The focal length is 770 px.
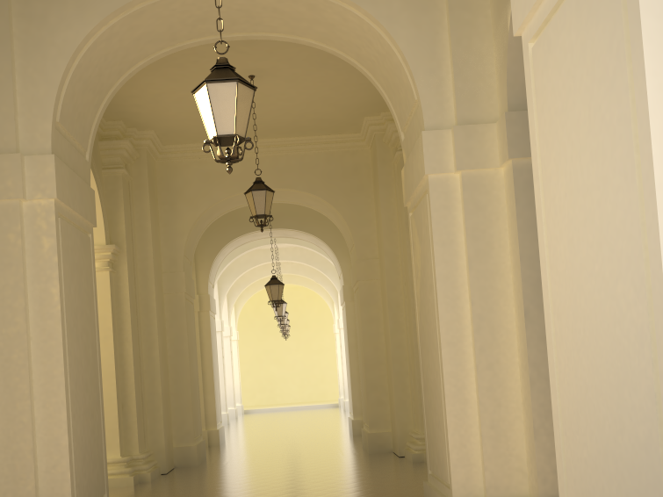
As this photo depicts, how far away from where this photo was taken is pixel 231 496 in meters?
11.0

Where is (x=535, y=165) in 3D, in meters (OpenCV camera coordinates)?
(1.13, -0.45, 4.38)

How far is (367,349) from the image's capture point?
1577cm

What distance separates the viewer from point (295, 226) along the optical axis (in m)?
20.7

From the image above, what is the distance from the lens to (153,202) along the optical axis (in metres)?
15.5

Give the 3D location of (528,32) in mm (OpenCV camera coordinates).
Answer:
(1079, -1171, 4434)

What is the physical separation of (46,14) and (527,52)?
5.15 meters

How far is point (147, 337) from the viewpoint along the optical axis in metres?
14.6

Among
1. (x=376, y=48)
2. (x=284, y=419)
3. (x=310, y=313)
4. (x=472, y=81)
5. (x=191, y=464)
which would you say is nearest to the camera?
(x=472, y=81)

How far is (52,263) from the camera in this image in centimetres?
731

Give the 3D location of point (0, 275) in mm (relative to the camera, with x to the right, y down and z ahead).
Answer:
(-3108, 252, 7172)

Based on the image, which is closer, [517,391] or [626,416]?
[626,416]

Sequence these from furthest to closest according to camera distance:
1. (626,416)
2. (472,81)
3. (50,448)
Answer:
(472,81), (50,448), (626,416)

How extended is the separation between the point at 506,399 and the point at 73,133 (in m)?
5.18

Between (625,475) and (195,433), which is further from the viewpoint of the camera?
(195,433)

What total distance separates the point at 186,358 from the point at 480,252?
9.53 metres

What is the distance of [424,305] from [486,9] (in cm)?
295

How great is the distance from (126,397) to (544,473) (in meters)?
8.92

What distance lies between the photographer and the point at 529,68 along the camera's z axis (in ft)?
14.6

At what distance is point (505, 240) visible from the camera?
744 cm

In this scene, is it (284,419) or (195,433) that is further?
(284,419)

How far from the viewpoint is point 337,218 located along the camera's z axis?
55.1ft

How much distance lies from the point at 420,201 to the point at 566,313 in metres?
4.44
